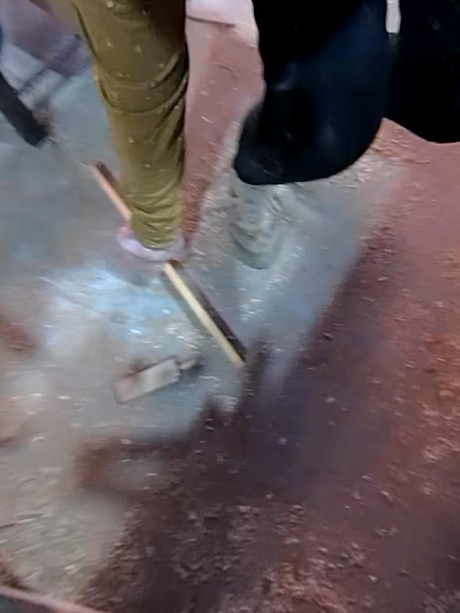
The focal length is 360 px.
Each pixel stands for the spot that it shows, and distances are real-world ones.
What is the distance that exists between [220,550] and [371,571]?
0.247m

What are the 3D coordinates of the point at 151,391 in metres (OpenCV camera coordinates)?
(-0.139, 0.150, 0.638)

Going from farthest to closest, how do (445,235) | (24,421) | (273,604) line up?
(445,235) → (24,421) → (273,604)

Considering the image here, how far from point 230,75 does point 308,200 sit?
33.3cm

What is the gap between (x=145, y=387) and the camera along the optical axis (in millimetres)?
640

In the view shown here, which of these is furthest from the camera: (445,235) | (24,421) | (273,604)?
(445,235)

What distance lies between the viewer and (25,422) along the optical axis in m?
0.648

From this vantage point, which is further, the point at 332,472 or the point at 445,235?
the point at 445,235

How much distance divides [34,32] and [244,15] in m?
0.448

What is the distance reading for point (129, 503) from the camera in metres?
0.607

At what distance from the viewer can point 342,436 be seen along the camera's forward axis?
0.635 meters

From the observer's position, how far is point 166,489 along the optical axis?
0.613 meters

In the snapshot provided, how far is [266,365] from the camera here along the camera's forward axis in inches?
26.36

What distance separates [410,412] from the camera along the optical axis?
652 millimetres

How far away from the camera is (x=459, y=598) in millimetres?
583

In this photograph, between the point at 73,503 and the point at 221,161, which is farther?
the point at 221,161

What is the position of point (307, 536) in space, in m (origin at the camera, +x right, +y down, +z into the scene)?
(0.129, 0.383, 0.601)

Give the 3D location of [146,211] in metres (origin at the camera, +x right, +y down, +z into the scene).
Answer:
(-0.114, -0.130, 0.495)

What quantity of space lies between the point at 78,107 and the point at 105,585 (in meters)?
0.925

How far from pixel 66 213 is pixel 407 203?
0.706 m

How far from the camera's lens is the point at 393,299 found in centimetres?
70.1

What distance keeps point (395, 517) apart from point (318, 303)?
1.272 feet
